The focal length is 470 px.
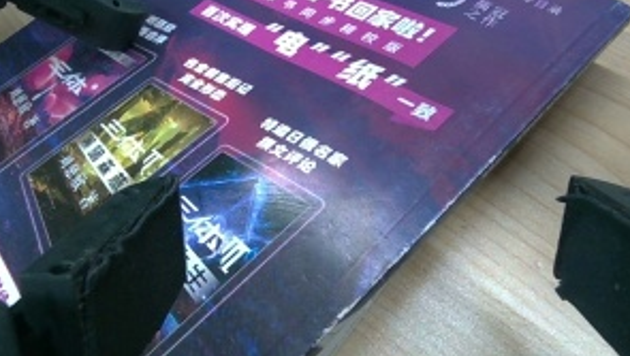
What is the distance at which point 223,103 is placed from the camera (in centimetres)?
16.0

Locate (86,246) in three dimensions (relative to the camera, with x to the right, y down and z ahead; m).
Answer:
(-0.033, 0.010, 0.069)

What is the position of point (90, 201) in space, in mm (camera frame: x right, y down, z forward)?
(-71, 7, 148)

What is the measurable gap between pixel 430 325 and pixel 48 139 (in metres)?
0.14

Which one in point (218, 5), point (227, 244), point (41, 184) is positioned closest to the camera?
point (227, 244)

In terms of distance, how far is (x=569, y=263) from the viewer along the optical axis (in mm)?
88

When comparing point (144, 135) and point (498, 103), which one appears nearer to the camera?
point (498, 103)

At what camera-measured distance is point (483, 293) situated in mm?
136

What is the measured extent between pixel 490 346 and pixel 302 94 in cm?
9.6

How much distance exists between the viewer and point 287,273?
0.12m

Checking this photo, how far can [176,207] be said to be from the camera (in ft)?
0.30

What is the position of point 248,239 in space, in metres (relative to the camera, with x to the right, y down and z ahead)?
(-0.019, 0.017, 0.132)

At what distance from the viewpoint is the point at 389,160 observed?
0.445ft

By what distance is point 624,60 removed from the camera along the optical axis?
0.548ft

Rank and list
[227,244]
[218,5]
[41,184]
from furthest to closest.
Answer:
[218,5], [41,184], [227,244]

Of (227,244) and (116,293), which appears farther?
(227,244)

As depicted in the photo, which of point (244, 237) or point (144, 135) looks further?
point (144, 135)

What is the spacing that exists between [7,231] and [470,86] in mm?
154

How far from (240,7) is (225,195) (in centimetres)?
8.5

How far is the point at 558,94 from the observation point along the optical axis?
5.42 inches

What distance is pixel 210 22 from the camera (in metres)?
0.18

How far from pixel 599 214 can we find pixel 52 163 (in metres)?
0.16

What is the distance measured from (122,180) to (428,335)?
0.11m
